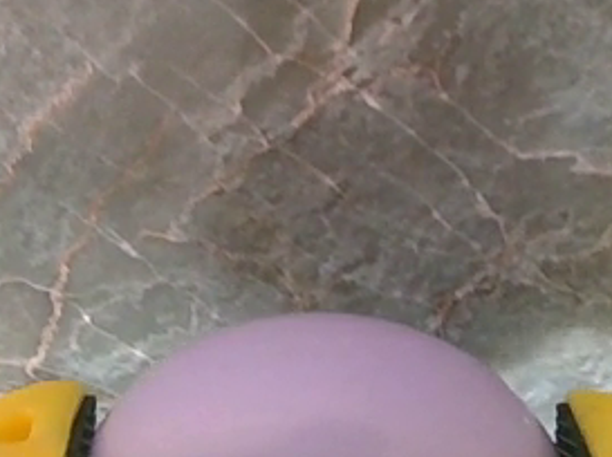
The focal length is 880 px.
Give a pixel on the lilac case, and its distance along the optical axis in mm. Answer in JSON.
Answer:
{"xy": [326, 437], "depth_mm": 80}

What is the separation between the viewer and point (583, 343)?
0.346ft

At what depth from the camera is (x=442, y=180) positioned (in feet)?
0.322

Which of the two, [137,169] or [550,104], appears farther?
[137,169]

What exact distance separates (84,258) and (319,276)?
0.111ft

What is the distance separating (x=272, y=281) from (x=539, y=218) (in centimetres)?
3.6

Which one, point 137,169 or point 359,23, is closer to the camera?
point 359,23

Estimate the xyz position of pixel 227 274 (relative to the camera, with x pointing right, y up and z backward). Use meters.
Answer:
(-0.010, -0.006, -0.116)

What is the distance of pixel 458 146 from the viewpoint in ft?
0.312

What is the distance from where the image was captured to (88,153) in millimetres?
112

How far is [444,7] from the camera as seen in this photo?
0.283ft

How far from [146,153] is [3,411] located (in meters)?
0.035

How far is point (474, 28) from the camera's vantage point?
0.086m

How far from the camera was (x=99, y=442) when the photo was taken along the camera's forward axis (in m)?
0.084

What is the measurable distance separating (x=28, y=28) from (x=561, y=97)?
6.2cm

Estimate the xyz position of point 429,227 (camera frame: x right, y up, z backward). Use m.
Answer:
(0.014, 0.000, -0.102)

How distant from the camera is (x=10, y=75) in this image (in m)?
0.108
